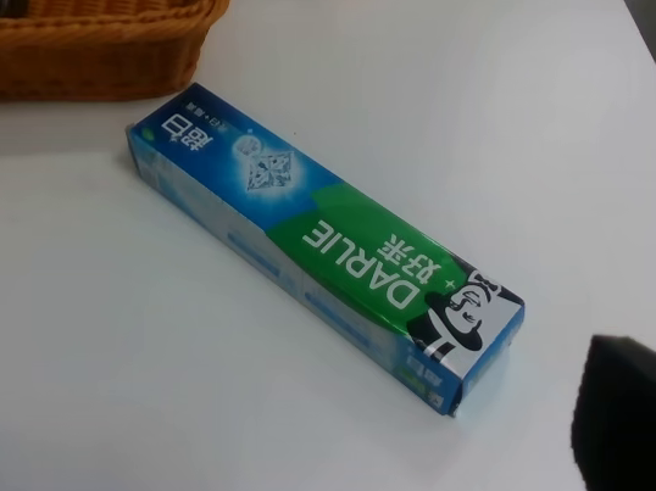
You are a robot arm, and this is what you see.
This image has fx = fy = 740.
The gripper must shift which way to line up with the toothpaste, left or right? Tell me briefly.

I'd say right.

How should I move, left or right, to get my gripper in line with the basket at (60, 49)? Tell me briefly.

Should be left.

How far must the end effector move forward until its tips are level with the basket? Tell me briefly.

Something like 35.0 centimeters.

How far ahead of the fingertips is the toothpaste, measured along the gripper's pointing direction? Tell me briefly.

24.6 centimeters from the fingertips.

